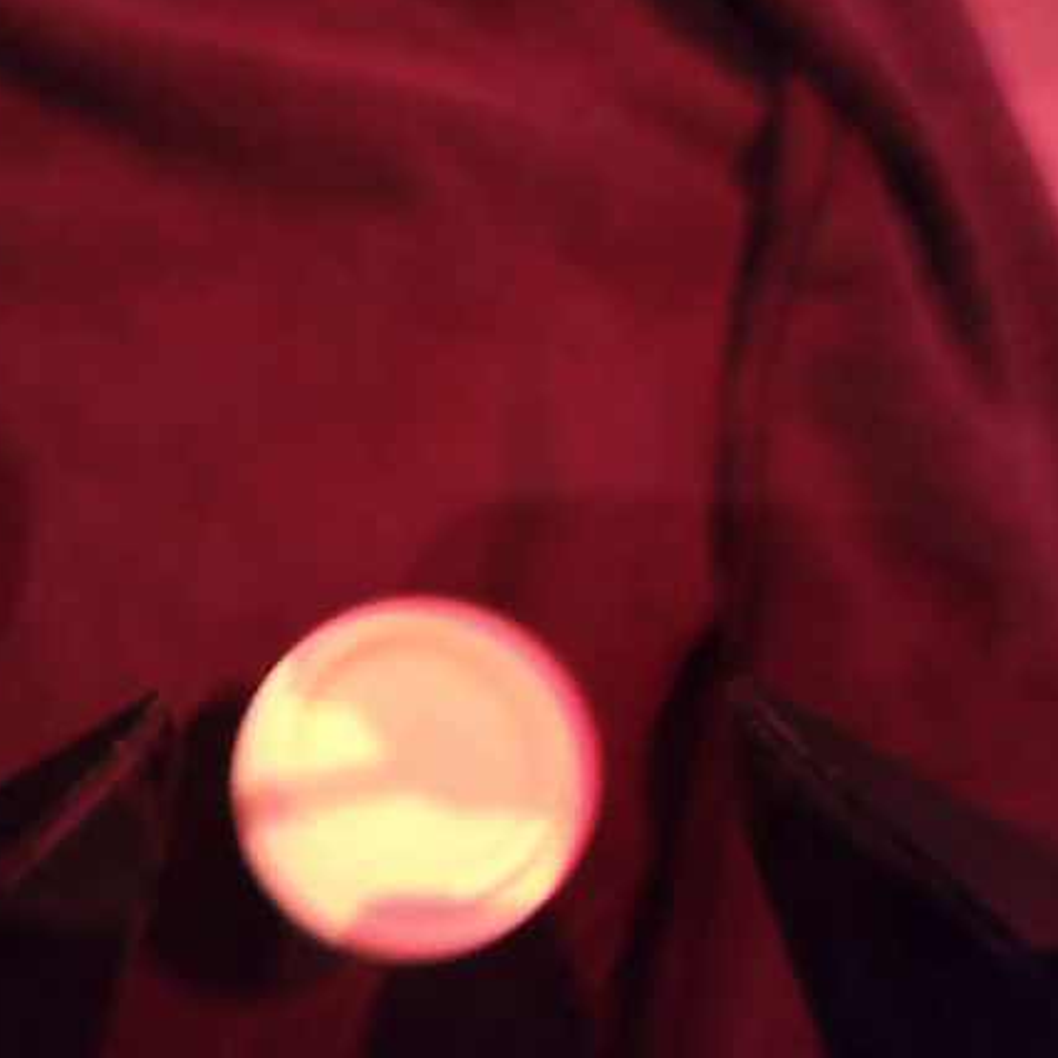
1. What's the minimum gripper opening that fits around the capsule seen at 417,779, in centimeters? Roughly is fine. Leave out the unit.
4
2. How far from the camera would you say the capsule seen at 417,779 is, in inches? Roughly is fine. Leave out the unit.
4
